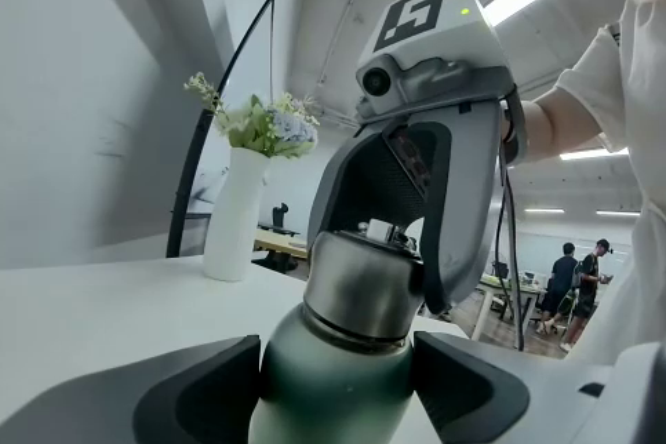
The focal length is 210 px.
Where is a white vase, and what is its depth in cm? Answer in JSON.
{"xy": [235, 217], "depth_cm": 34.7}
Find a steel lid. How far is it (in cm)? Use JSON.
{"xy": [361, 287], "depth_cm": 7.8}
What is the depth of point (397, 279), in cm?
7.8
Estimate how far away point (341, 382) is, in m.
0.072
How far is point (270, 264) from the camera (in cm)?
175.0
